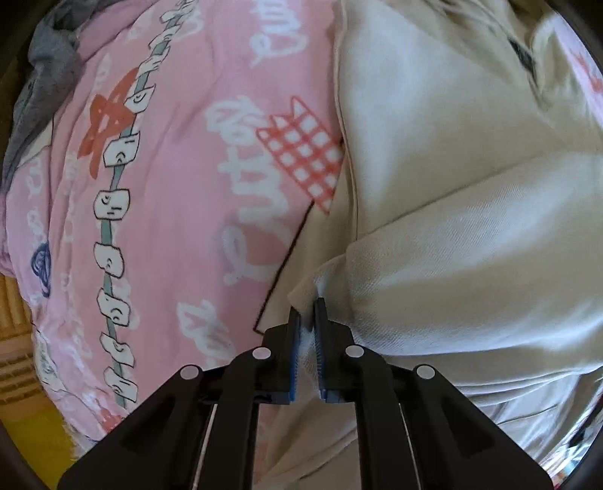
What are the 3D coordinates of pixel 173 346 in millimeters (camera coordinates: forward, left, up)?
(190, 131, -97)

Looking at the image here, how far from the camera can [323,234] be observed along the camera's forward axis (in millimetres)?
160

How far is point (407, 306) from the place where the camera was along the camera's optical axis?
0.374ft

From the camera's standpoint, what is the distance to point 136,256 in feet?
0.620

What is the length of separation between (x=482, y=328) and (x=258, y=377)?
13.6 cm

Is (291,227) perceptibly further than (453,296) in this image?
Yes

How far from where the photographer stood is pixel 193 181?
17.2 cm

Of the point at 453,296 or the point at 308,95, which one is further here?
the point at 308,95

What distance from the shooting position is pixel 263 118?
0.161m

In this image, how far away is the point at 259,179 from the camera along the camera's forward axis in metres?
0.165

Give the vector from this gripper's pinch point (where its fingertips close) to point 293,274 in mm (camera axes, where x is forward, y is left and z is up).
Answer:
(35, 7, 17)

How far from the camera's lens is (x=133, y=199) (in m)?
0.185

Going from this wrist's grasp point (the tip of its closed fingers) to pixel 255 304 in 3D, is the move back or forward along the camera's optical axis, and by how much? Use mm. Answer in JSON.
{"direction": "forward", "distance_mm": 40}

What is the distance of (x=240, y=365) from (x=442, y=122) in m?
0.192

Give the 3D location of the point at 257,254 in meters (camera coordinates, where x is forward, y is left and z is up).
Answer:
(0.168, 0.034, -0.003)

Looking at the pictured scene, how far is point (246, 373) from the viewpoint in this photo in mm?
65

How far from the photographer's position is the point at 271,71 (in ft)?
0.513

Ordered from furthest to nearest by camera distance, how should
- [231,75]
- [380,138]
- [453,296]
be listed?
[231,75]
[380,138]
[453,296]

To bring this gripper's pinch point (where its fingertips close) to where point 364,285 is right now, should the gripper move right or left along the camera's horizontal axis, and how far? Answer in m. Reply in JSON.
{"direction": "right", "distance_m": 0.033}

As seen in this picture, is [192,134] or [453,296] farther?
[192,134]

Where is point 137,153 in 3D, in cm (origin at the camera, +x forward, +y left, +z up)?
(18.2, 17.6, 10.2)

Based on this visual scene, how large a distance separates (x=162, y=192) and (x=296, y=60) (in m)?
0.170

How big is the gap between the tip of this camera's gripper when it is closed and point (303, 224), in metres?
0.062

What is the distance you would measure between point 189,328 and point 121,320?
0.389 ft

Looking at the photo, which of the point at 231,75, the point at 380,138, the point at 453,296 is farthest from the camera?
the point at 231,75

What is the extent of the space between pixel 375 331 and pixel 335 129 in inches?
5.54

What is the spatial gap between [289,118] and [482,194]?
15.1 cm
